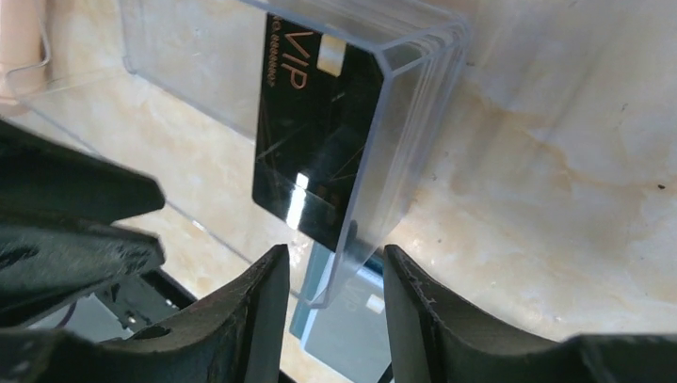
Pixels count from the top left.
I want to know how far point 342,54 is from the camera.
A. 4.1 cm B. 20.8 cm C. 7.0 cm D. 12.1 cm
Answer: D. 12.1 cm
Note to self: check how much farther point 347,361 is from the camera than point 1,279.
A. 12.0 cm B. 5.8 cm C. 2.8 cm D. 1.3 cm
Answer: A. 12.0 cm
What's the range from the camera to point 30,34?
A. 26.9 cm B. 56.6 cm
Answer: A. 26.9 cm
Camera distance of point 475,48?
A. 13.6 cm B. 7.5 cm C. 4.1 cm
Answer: A. 13.6 cm
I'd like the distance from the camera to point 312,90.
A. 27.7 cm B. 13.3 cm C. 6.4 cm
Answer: B. 13.3 cm
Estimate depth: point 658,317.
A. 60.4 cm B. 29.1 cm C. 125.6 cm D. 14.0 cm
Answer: D. 14.0 cm
